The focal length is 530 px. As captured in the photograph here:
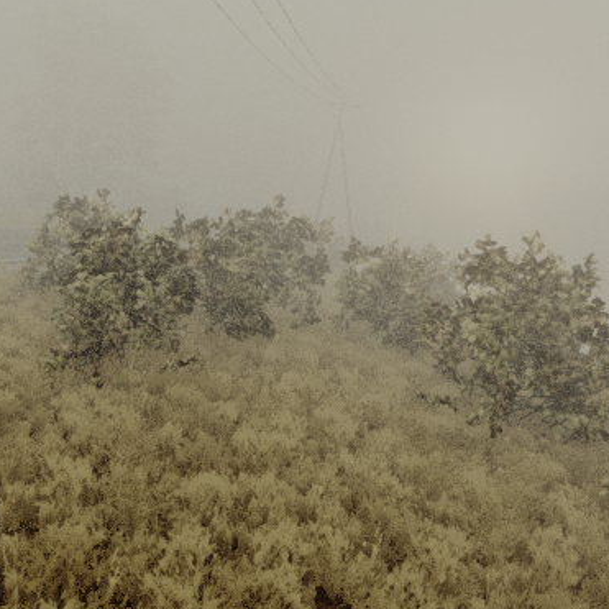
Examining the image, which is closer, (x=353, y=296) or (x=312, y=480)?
(x=312, y=480)

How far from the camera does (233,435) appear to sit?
777cm

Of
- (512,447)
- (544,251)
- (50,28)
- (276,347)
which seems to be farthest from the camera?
(544,251)

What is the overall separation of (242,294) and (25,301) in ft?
17.9

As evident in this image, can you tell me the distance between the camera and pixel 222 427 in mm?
8393

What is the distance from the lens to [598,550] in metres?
7.09

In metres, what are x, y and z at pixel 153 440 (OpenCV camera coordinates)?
(-2.03, 1.77, 7.04)

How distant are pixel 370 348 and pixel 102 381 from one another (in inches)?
317

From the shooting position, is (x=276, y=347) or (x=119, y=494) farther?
(x=276, y=347)

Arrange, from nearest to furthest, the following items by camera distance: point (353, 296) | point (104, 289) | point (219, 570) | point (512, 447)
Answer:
point (219, 570) < point (104, 289) < point (512, 447) < point (353, 296)

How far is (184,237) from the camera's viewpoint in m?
12.8

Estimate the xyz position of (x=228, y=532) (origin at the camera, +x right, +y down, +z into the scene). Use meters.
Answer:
(-0.84, 2.41, 5.91)

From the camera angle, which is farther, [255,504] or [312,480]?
[312,480]

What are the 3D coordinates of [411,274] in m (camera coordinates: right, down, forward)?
(2.89, -0.90, 14.96)

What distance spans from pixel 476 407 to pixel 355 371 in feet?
8.69

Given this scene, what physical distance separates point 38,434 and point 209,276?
5.40m

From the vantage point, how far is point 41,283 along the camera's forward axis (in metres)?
13.7

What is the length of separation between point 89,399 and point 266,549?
4.43m

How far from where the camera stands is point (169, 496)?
594 centimetres

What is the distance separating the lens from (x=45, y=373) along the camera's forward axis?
333 inches

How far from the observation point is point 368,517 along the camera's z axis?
643 cm
